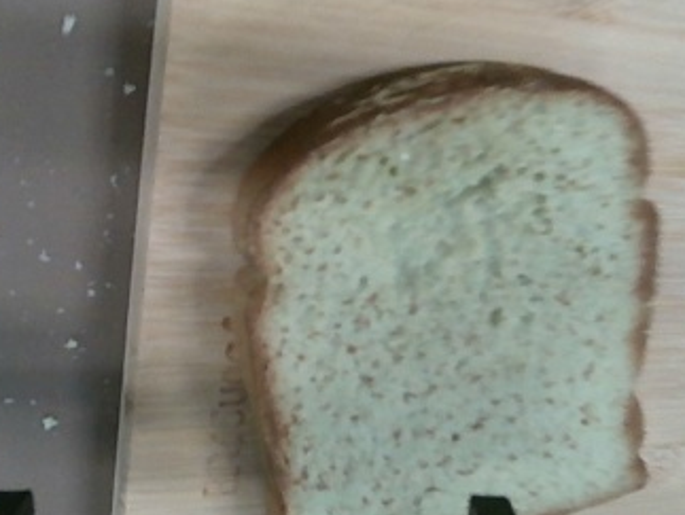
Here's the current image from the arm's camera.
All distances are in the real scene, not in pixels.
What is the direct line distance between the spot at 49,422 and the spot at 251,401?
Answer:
roughly 2.2 inches
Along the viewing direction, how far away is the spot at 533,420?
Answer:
roughly 8.9 inches
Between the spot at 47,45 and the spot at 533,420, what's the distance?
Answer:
roughly 6.1 inches
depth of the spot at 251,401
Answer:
roughly 8.1 inches
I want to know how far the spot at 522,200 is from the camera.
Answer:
roughly 7.6 inches
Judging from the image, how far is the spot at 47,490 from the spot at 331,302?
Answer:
roughly 4.1 inches
